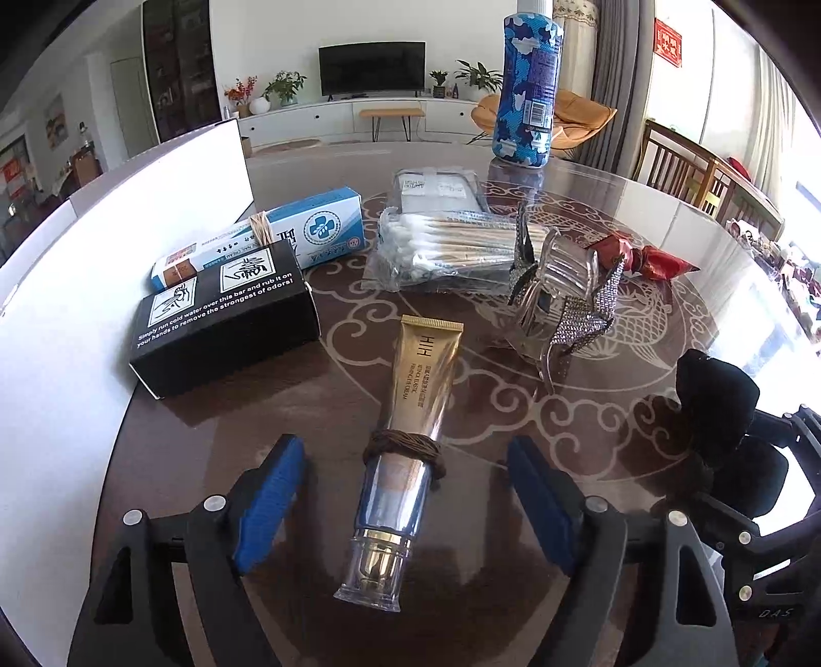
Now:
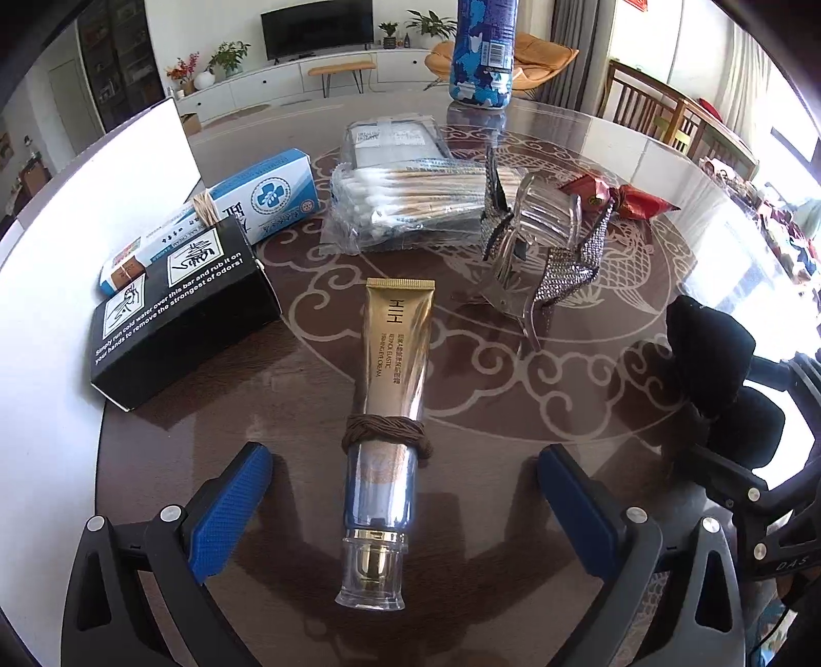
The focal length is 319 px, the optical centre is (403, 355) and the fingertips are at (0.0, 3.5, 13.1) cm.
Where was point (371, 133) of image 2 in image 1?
[417, 182]
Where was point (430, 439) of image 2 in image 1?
[445, 461]
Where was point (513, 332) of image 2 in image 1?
[532, 376]
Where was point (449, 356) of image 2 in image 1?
[471, 395]
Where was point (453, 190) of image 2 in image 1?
[488, 242]
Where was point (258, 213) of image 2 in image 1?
[308, 242]
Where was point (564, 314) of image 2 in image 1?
[581, 365]
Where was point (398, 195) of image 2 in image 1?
[438, 242]
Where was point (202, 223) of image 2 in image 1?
[257, 242]
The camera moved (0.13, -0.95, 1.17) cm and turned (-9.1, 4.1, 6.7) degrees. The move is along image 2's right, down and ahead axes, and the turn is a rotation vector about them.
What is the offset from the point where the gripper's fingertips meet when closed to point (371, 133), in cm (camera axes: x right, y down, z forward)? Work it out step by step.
Same point in image 1: (417, 182)
Lens distortion: too large to triangulate
Estimated depth ≈ 23.6 cm
Right of the camera ≈ -2.9 cm
Down from the camera ≈ -20.1 cm
Offset = (right, down, depth) - fingertips = (-2.9, -20.1, 23.6) - (0.0, 3.5, 13.1) = (-2.9, -23.6, 10.5) cm
Would the fingertips close on that exact spot? no
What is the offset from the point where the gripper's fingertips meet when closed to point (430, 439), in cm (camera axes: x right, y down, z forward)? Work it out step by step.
Same point in image 1: (445, 461)
Lens distortion: too large to triangulate
Estimated depth ≈ 11.9 cm
Right of the camera = (x - centre x) · depth / focal length = (430 - 403) · 11.9 / 319 = 1.0 cm
Down from the camera = (y - centre y) · depth / focal length = (439 - 355) · 11.9 / 319 = 3.1 cm
Offset = (right, down, depth) - fingertips = (1.0, 3.1, 11.9) - (0.0, 3.5, 13.1) = (1.0, -0.4, -1.2) cm
Would the fingertips close on that exact spot? yes
